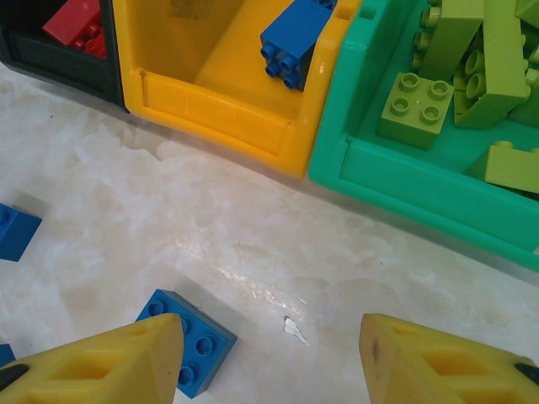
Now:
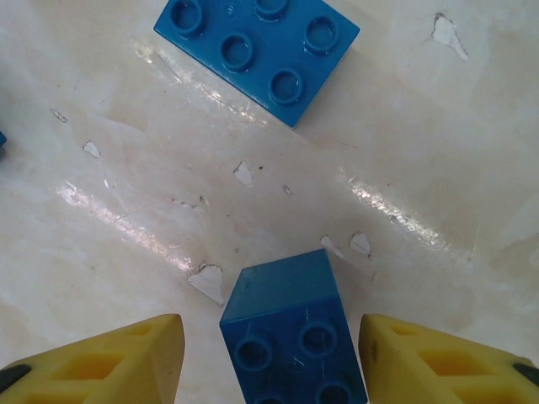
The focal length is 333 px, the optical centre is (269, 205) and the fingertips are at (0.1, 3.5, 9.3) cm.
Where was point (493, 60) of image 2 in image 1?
[322, 341]
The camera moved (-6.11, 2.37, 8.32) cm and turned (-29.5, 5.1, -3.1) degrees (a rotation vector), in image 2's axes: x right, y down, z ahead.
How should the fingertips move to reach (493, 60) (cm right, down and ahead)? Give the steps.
Match in image 1: (322, 341)
Lens distortion: small
Corrected for the turn = (322, 341) rotated by (29.5, -5.1, 3.1) degrees = (286, 164)
Shift in x = 286 - 493 = -207 px
Pixels from centre = 286 - 269 = 17 px
Depth = (focal length · move right - pixels from centre · move ahead) / shift = (333 · (-6.11) - 17 · 8.32) / (-207) = (-2034.63 - 141.44) / (-207) = -2176.07 / (-207) = 10.5 cm
Right of the camera ≈ 7.2 cm
Down from the camera ≈ -4.7 cm
Offset = (right, down, depth) - fingertips = (7.2, -4.7, 10.5) - (0.1, 3.5, 9.3) = (7.1, -8.2, 1.2) cm
Between the fingers? no
